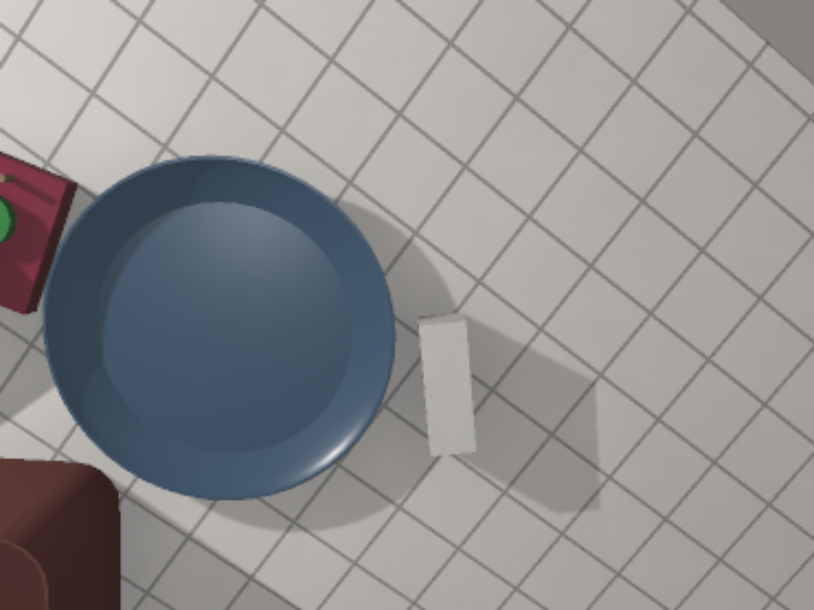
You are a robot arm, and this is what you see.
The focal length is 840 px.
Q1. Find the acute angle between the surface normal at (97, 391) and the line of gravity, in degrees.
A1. around 27 degrees

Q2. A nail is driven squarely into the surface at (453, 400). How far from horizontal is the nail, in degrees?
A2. around 90 degrees

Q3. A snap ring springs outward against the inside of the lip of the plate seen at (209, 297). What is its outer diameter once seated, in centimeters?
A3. around 18.5 centimeters

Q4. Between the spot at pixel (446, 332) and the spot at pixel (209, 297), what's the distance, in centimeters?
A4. around 13.2 centimeters

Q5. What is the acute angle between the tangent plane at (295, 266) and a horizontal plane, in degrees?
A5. around 0 degrees

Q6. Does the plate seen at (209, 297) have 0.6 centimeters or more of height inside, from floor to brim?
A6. yes

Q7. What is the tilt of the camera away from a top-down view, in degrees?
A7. around 8 degrees

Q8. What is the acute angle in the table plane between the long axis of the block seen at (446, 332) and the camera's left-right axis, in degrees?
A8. around 85 degrees

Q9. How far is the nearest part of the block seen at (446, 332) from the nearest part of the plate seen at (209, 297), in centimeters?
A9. around 1.3 centimeters

